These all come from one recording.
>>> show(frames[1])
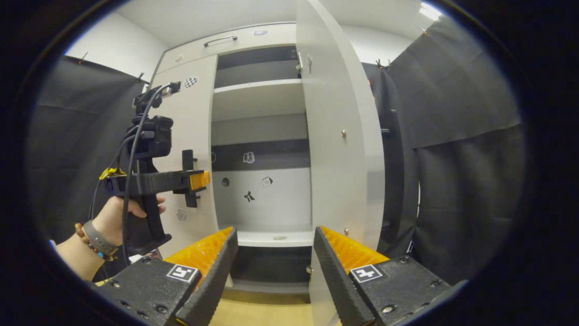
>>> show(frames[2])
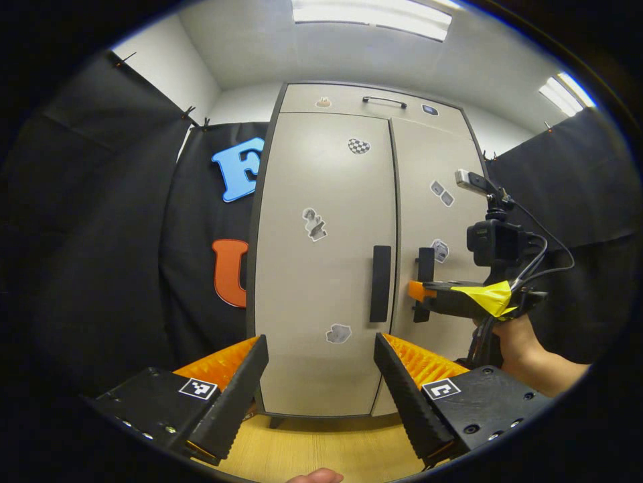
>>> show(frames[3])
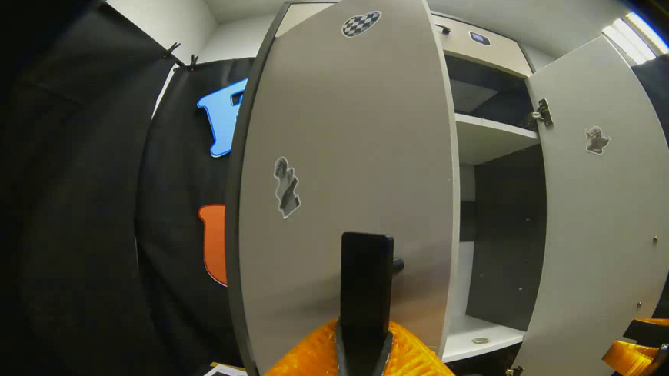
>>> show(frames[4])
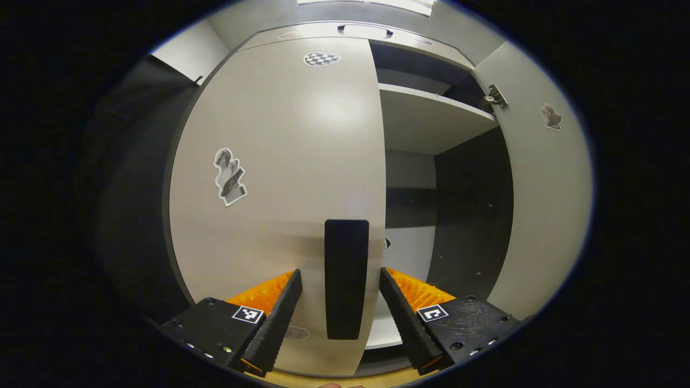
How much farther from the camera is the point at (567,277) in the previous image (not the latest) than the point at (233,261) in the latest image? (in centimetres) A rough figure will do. 6
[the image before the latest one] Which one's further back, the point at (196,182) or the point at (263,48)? point at (196,182)
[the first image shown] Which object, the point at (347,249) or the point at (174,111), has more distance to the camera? point at (174,111)
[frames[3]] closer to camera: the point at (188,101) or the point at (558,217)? point at (558,217)
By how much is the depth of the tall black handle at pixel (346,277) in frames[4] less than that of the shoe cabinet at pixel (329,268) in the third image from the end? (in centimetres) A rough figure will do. 25
